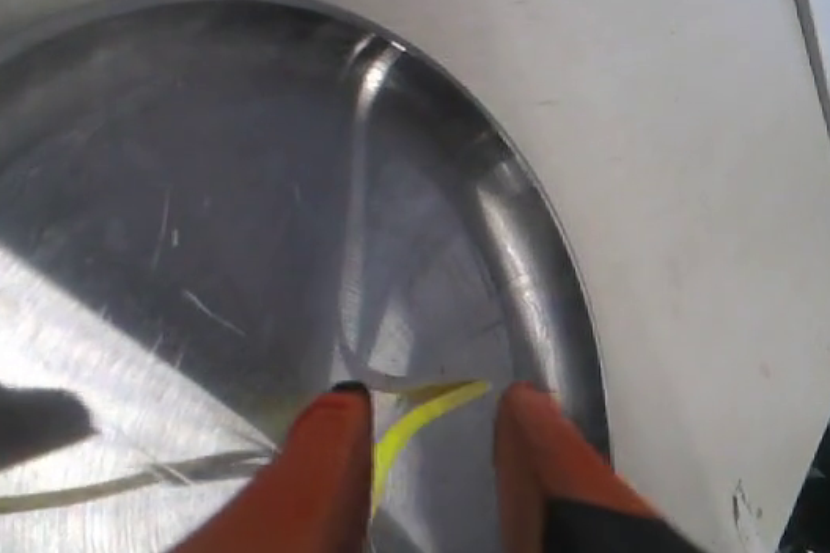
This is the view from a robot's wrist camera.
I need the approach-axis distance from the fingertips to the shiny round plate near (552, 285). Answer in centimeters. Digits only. 16.0
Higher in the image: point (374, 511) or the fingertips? The fingertips
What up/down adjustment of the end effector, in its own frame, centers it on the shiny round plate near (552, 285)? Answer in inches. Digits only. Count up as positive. -1.8
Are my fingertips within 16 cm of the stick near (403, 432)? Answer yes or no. Yes
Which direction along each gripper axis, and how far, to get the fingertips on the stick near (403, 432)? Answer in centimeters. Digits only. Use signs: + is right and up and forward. -1.1, -6.7, 9.7
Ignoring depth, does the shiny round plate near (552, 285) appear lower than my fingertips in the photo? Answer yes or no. No
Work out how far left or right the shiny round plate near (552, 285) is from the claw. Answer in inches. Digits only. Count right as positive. 1.7
